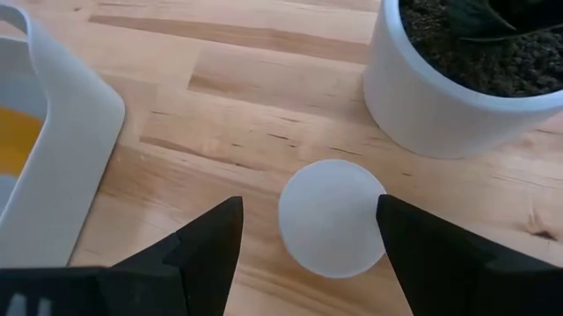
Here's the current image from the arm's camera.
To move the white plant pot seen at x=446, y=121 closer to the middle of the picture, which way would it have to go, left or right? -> Left
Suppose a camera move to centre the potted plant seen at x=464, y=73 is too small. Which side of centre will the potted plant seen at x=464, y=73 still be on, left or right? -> Right
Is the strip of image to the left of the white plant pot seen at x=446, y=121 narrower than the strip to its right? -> No
